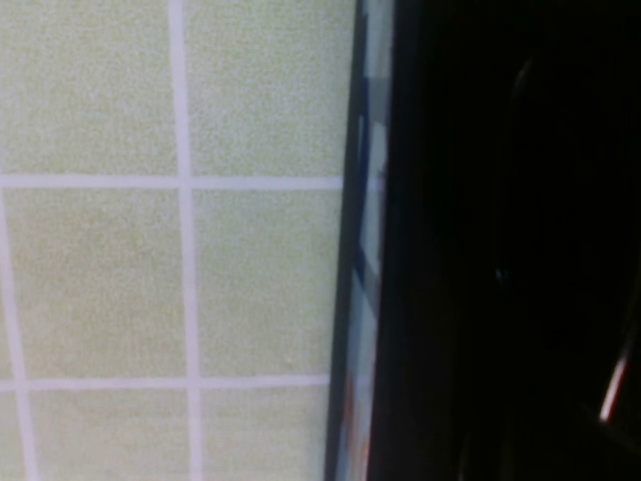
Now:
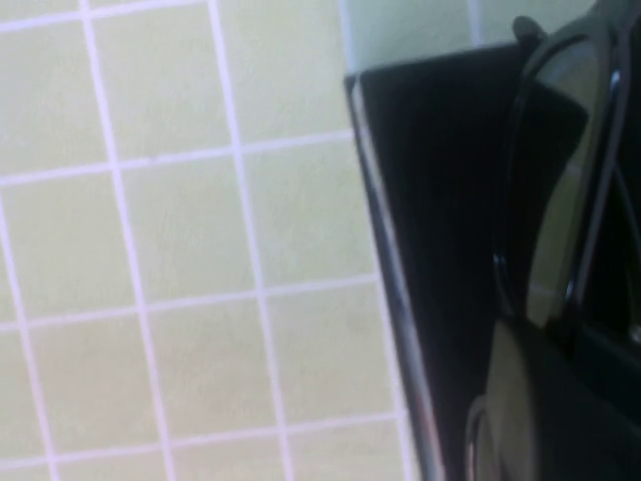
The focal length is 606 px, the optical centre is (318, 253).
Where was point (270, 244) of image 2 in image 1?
[208, 109]
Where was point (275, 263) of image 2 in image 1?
[213, 140]
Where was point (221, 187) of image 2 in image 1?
[139, 3]
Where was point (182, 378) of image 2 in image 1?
[52, 294]
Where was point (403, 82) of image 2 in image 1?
out of view
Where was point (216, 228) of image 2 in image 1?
[124, 71]
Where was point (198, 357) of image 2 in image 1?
[79, 266]
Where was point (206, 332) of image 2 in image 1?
[95, 231]
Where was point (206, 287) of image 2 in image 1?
[100, 162]
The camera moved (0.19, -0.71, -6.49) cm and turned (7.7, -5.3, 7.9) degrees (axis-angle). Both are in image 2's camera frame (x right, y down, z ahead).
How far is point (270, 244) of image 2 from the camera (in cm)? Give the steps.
Same point in image 1: (208, 109)
Lens distortion: small
With the camera's turn undone = (208, 109) rotated by (-7.7, 5.3, -7.9) degrees = (254, 206)
Shift in y = 206 - 244 = -38 px
Pixels from centre = 206 - 253 = -47 px
Depth = (focal length * move down - pixels from centre * move ahead) / shift = (606 * (-0.71) - (-47) * (-6.49)) / (-38) = (-430.26 - 305.03) / (-38) = -735.29 / (-38) = 19.3 cm
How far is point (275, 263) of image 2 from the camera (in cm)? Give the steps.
Same point in image 1: (213, 140)
Lens distortion: small
With the camera's turn undone = (213, 140) rotated by (-7.7, 5.3, -7.9) degrees = (262, 235)
Shift in y = 235 - 263 = -28 px
Pixels from centre = 235 - 253 = -18 px
Depth = (focal length * move down - pixels from centre * move ahead) / shift = (606 * (-0.71) - (-18) * (-6.49)) / (-28) = (-430.26 - 116.82) / (-28) = -547.08 / (-28) = 19.5 cm
